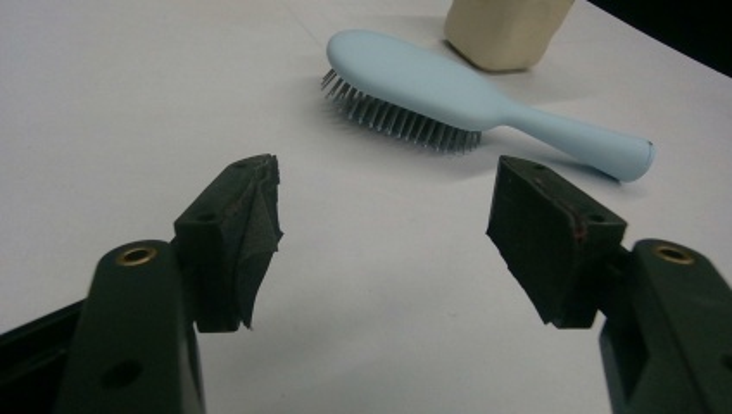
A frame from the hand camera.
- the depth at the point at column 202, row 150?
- The distance from the camera to the point at column 202, row 150 is 20.4 centimetres.
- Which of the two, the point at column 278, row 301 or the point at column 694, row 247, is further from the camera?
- Out of the point at column 278, row 301 and the point at column 694, row 247, the one further from the camera is the point at column 694, row 247.
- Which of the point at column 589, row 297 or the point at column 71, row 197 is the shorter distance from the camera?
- Between the point at column 589, row 297 and the point at column 71, row 197, the one more in the foreground is the point at column 589, row 297.
